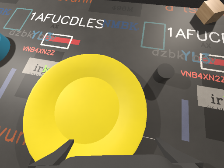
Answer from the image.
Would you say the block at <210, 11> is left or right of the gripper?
Right
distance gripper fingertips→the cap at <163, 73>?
0.144 meters
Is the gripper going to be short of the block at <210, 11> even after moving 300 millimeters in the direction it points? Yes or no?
No
